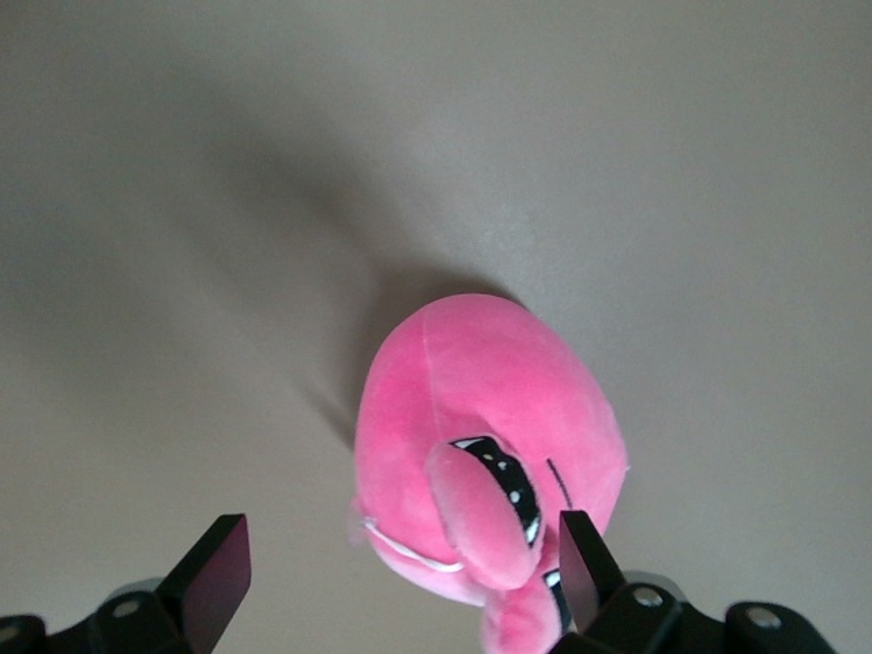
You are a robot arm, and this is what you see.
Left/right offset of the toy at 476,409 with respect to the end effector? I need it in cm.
2.9 cm right, more or less.

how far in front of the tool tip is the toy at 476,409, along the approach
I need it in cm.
Estimated 8.4 cm.

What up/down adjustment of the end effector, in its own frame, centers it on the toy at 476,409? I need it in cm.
Estimate: 1.3 cm up.

